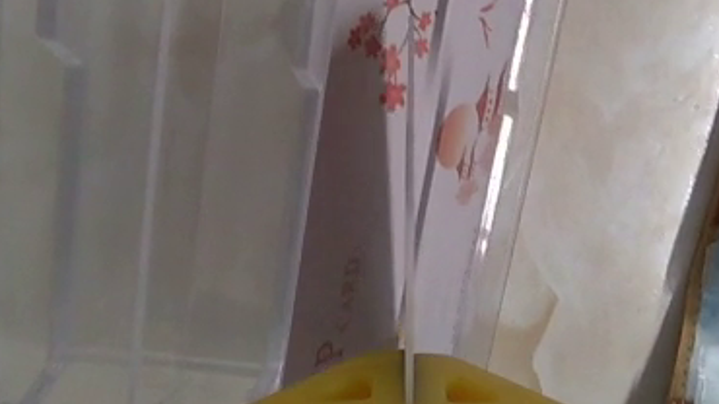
Move the jaws to point at the blossom-printed card at (469,129): how far each way in mm?
11mm right, 7mm up
100mm forward along the gripper axis — would that still leave it short of the blossom-printed card at (469,129)?
No
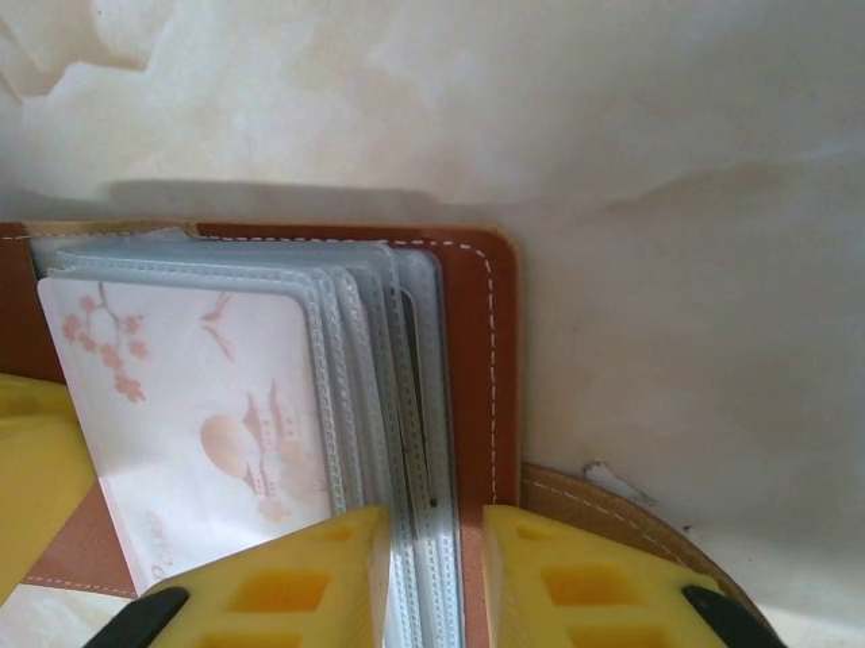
Move the jaws to point at the white credit card at (203,419): how far each way in mm?
40mm left, 19mm up
